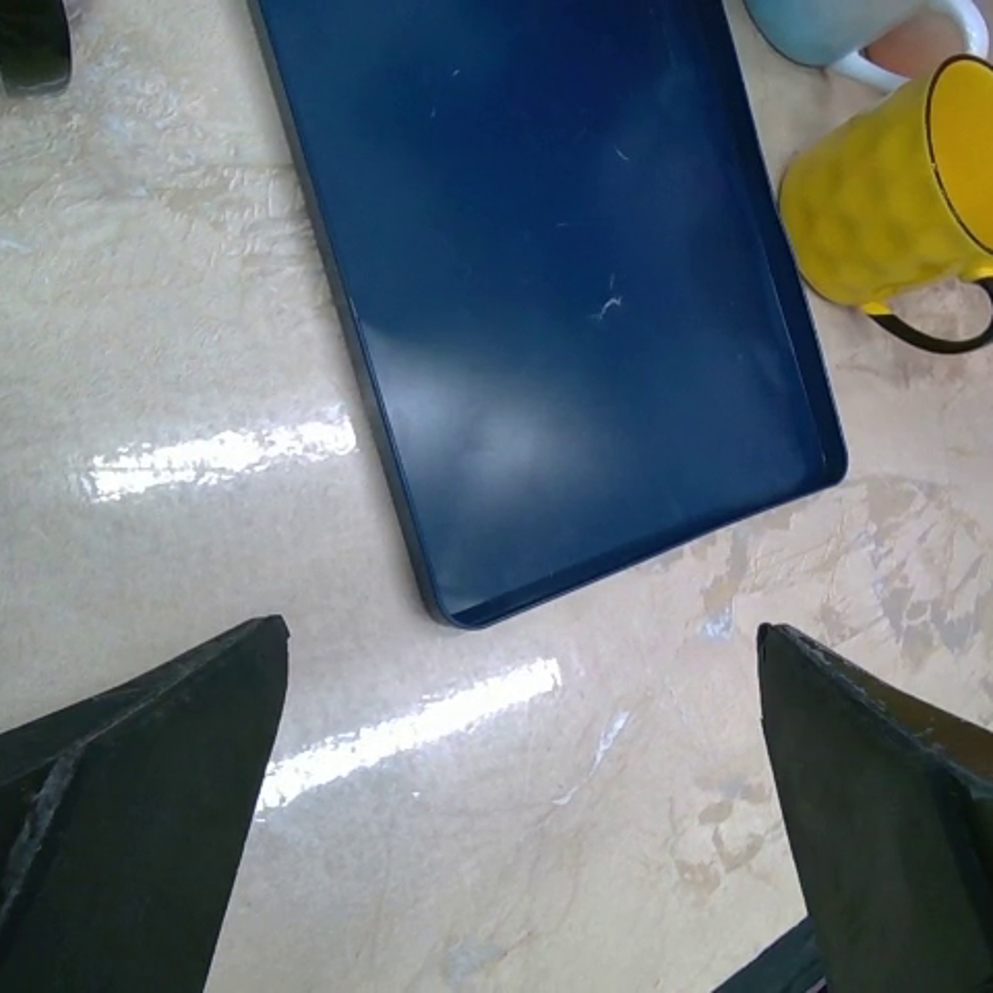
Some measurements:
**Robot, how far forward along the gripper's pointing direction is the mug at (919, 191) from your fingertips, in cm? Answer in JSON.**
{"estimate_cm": 23.1}

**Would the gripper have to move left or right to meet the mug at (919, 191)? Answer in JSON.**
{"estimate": "right"}

